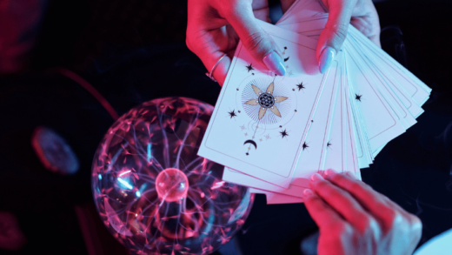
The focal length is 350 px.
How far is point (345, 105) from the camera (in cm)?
29.8
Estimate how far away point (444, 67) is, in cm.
41.8
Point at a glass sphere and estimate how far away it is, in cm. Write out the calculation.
Pixel: (164, 181)
Opposite edges: (126, 113), (206, 252)
Size in pixels = √((206 - 126)² + (252 - 113)²) = 160 px
Real size ≈ 13.3 cm
Distance = focal length × real size / size in pixels = 350 × 13.3 / 160 = 29.1 cm
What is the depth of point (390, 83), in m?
0.321
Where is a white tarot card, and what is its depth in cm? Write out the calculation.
Pixel: (266, 110)
Opposite edges: (238, 170), (299, 36)
Size in pixels = √((299 - 238)² + (170 - 36)²) = 147 px
Real size ≈ 12.5 cm
Distance = focal length × real size / size in pixels = 350 × 12.5 / 147 = 29.8 cm
